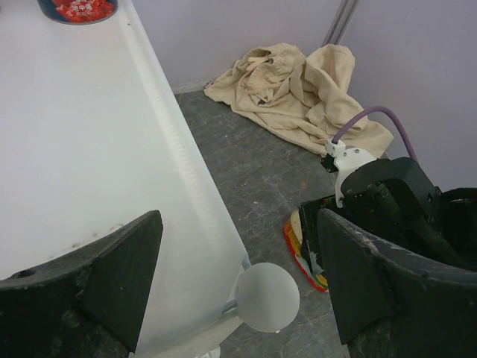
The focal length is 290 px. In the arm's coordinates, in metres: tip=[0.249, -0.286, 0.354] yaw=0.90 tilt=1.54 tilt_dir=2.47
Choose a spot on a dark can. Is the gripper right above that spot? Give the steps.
Dark can: pixel (68, 11)
Where the gripper would land: (227, 241)
Error right in the image ≈ -0.156 m
Error up in the image ≈ 0.208 m
Image right, in the arm's axes = (cos(yaw), sin(yaw)) = (cos(0.90), sin(0.90)) = (0.622, 0.783)
Image up, in the arm's axes = (-sin(yaw), cos(yaw)) = (-0.783, 0.622)
Move = error right * image right + error up * image up = -0.156 * (0.622, 0.783) + 0.208 * (-0.783, 0.622) = (-0.260, 0.007) m
Target = tip + move = (0.249, -0.286) + (-0.260, 0.007) = (-0.011, -0.279) m
Length of the move = sqrt((-0.260)^2 + 0.007^2) = 0.260 m
Lined up (within 0.02 m)? 0.260 >= 0.02, so no
